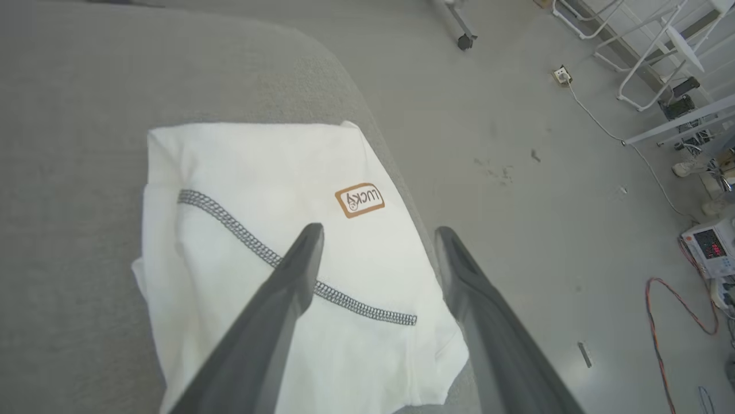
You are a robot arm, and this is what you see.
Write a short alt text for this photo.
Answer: A robot gripper hovers above a piece of white fabric lying on a grey surface in a workspace.
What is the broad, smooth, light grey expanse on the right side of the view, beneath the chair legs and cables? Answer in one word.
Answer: Floor
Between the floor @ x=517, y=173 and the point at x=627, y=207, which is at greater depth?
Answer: The point at x=627, y=207 is further away.
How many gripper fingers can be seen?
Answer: Two gripper fingers can be seen.
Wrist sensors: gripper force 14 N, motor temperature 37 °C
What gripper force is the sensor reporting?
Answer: The gripper force is 14 N.
